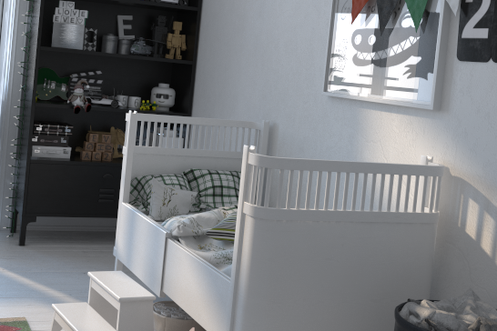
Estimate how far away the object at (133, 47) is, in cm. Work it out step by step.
Endpoints: (104, 44), (164, 48)
Actual size ≈ 34.9 cm
Apparent size = √((164 − 104)² + (48 − 44)²) = 60 px
Focal length ≈ 810 px
Depth = focal length × actual size / apparent size = 810 × 34.9 / 60 = 471.1 cm
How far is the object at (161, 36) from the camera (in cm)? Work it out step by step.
Endpoints: (164, 15), (155, 57)
Actual size ≈ 25.0 cm
Apparent size = √((164 − 155)² + (57 − 15)²) = 43 px
Depth = focal length × actual size / apparent size = 810 × 25.0 / 43 = 470.9 cm
